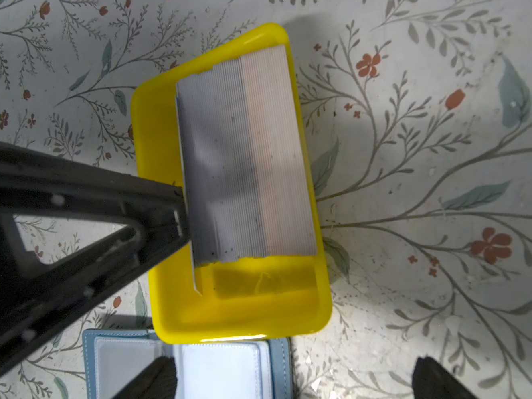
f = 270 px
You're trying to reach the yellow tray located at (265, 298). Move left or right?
left
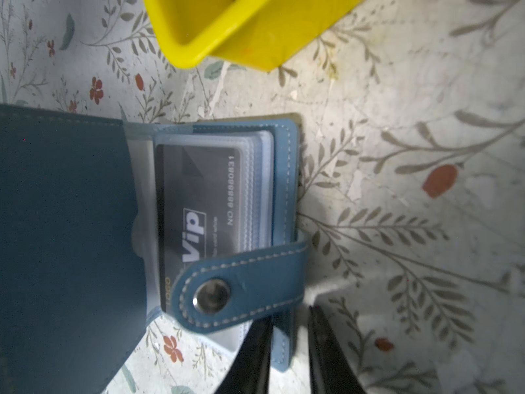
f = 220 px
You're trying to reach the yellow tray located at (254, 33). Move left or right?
left
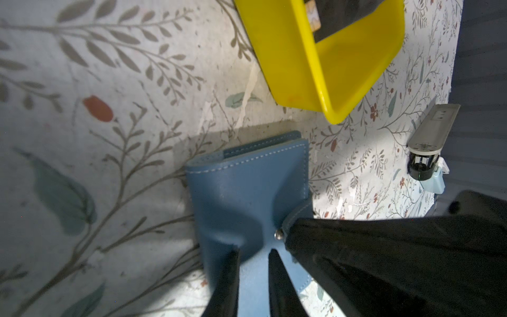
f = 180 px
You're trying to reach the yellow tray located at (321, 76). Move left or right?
right
